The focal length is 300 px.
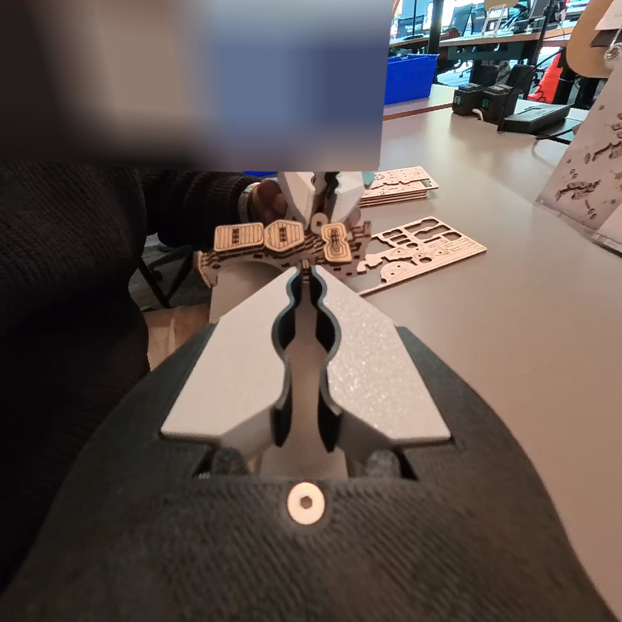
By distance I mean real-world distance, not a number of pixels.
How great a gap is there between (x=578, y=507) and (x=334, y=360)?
0.543ft

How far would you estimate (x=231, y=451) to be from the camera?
0.062 metres

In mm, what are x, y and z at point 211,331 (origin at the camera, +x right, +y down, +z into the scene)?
(-30, 6, 92)

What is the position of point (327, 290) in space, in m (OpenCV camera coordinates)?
(0.006, -0.008, 0.113)

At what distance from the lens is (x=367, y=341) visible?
0.089 m

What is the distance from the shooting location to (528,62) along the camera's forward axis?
1.866 meters

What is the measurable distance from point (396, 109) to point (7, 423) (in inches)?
39.77

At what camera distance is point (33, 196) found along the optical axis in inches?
8.19

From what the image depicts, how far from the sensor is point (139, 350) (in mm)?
339

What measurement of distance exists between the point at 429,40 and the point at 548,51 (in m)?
1.938

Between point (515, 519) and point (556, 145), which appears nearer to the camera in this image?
point (515, 519)

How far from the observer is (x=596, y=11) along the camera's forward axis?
0.309m

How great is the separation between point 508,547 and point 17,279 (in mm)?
274

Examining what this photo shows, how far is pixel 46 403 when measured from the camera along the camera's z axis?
23.1 cm

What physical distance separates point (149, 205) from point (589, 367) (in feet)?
1.522

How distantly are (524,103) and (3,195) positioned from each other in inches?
38.41

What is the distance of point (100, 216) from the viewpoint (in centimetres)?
26.1

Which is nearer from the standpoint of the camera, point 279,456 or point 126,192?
point 279,456

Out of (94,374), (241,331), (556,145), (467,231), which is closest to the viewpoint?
(241,331)

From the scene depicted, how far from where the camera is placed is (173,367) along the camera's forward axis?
0.080 meters

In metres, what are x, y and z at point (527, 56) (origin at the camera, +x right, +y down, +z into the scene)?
(1.376, -1.624, 1.864)

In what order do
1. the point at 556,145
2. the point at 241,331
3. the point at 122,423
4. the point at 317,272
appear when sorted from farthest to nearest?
the point at 556,145, the point at 317,272, the point at 241,331, the point at 122,423

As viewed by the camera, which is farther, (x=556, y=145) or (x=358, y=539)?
(x=556, y=145)
